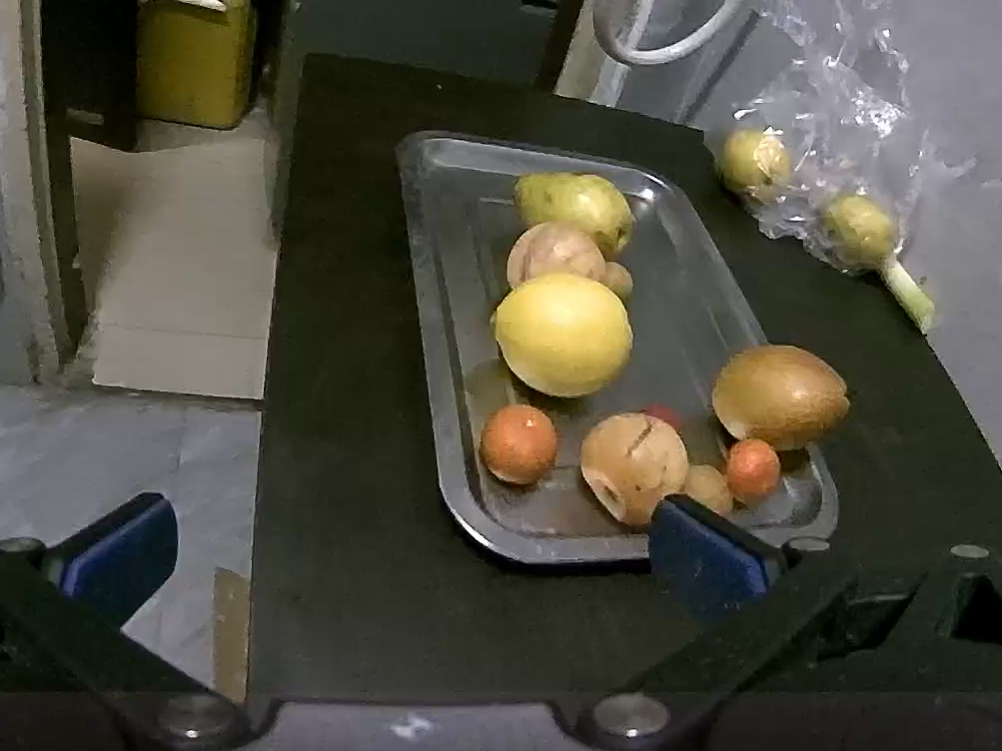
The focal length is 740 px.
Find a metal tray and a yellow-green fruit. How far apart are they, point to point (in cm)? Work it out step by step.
Metal tray: pixel (693, 317), depth ≈ 41.6 cm
Yellow-green fruit: pixel (559, 330), depth ≈ 31.5 cm
Difference across the image ≈ 10.3 cm
Depth difference = 41.6 - 31.5 = 10.1 cm
Total distance = √(difference across the image² + depth difference²) = √(10.3² + 10.1²) = 14.4 cm
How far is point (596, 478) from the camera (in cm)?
28.9
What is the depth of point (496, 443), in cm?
29.4
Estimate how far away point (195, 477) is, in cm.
110.9
